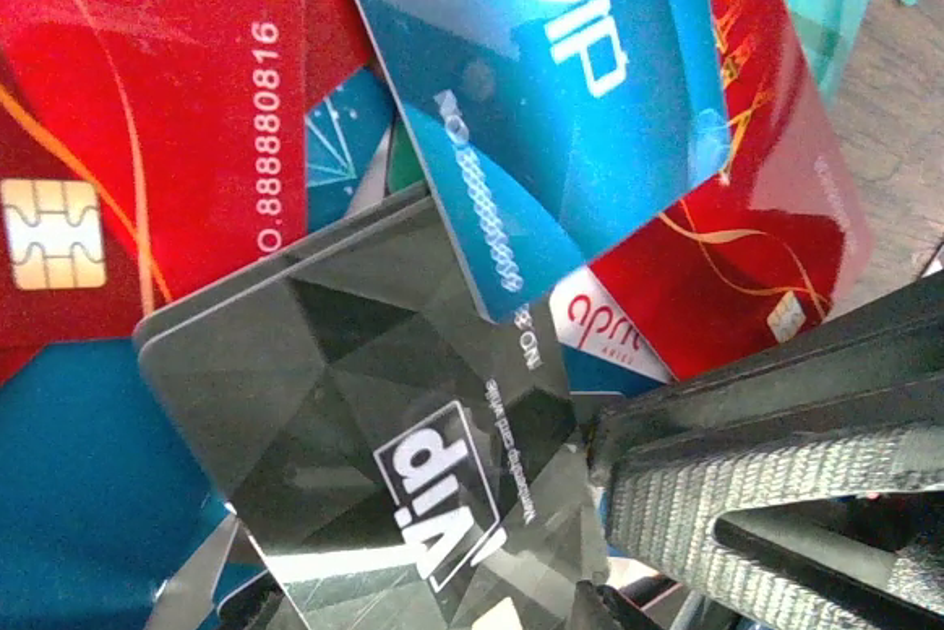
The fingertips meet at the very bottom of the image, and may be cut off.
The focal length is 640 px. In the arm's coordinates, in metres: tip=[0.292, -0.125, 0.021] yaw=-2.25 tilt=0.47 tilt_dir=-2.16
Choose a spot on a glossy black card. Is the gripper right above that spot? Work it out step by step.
Glossy black card: pixel (386, 432)
Spot straight below the gripper: (412, 594)
Offset right in the picture ≈ -0.003 m
Offset up in the picture ≈ 0.030 m
Picture right, in the arm's axes = (cos(yaw), sin(yaw)) = (cos(-2.25), sin(-2.25)) = (-0.628, -0.778)
Picture up, in the arm's axes = (-sin(yaw), cos(yaw)) = (0.778, -0.628)
Move = offset right × picture right + offset up × picture up = -0.003 × (-0.628, -0.778) + 0.030 × (0.778, -0.628) = (0.025, -0.017) m
Goal = tip + move = (0.292, -0.125) + (0.025, -0.017) = (0.317, -0.142) m
Distance to move = √(0.025² + (-0.017)²) = 0.030 m
Lined up (within 0.02 m)? 0.030 ≥ 0.02, so no
